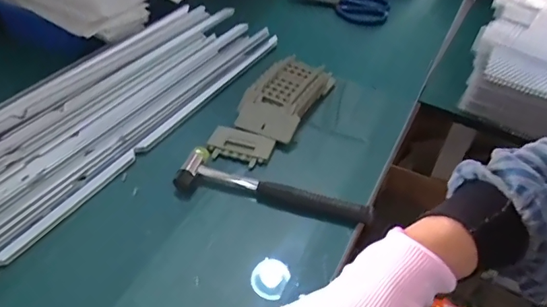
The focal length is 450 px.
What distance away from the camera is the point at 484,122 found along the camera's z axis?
2.234 feet

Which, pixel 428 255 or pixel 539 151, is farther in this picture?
pixel 539 151

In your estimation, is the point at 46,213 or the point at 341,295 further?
the point at 46,213

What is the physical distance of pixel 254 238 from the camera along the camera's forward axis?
0.861 m

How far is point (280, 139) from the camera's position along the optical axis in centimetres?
62.0

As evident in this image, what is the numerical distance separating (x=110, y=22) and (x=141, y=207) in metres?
0.346

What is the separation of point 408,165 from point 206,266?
2.261 feet

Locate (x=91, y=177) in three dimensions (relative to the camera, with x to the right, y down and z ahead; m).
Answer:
(-0.229, 0.030, 0.567)

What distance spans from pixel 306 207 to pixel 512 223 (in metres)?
0.296

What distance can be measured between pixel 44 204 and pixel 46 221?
0.022 meters

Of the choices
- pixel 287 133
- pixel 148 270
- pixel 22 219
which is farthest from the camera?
pixel 148 270

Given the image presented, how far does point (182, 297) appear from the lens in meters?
0.891

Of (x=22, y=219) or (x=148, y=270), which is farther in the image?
(x=148, y=270)

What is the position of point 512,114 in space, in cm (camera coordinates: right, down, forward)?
(33.6, -5.5, 63.5)

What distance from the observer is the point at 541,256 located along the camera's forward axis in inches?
10.27

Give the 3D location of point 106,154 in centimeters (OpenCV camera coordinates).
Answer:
(-21.9, 0.1, 59.1)

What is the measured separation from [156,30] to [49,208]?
31.6 centimetres

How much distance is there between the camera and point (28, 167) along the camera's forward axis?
527 mm

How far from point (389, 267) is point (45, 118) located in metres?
0.481

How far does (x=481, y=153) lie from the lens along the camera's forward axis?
1.022 metres

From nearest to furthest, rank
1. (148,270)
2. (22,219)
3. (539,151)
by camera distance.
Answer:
(539,151), (22,219), (148,270)

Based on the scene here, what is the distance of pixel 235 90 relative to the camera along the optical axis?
2.207 ft

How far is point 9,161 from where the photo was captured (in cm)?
53.1
